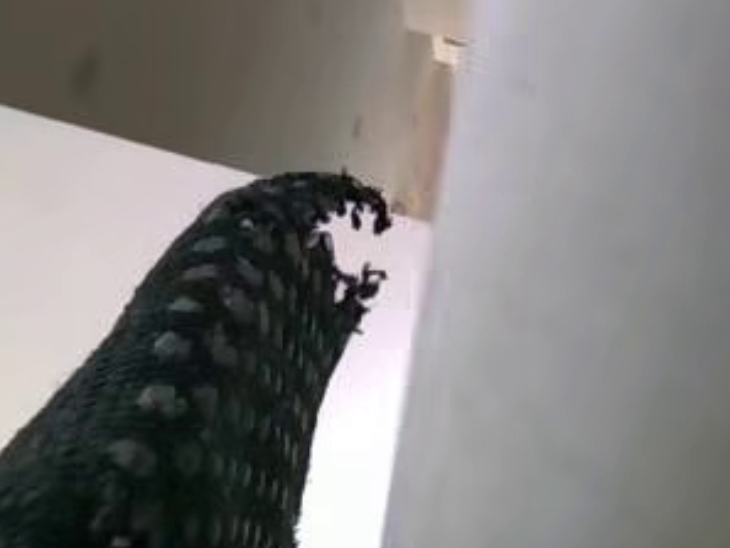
Prompt: what depth is the spot at (278, 249) at
Reply in plain English.
Response: 8.1cm or so.

Prompt: Seen from the camera, which is farther off, the spot at (728, 114) or the spot at (210, 215)? Reply in plain English.
Response: The spot at (210, 215) sits farther back.

Prompt: How much is the distance from the spot at (57, 502) to the spot at (728, 114)? Reply in plain English.
Response: ~4.4cm

Prompt: How far away does the spot at (57, 502) sit from the point where this was shot? Reply in plain English.
Response: Roughly 6.3cm from the viewpoint.

